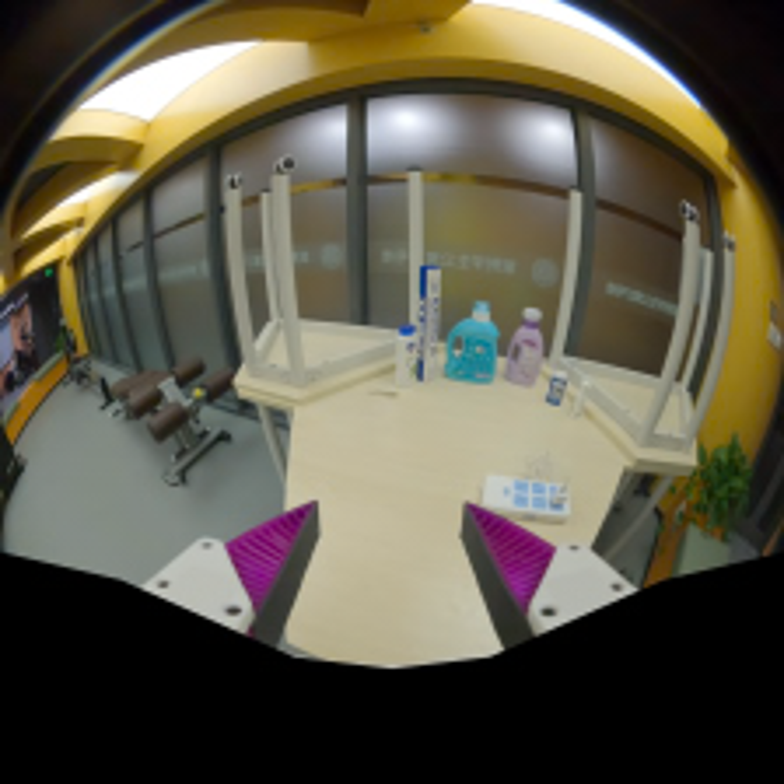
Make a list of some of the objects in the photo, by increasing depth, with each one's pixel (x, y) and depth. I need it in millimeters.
1. white blue box: [505, 495], 589 mm
2. white bottle: [407, 334], 948 mm
3. white blue box: [428, 327], 962 mm
4. blue detergent bottle: [474, 344], 1003 mm
5. purple detergent bottle: [523, 365], 1008 mm
6. brown exercise bench: [173, 414], 1211 mm

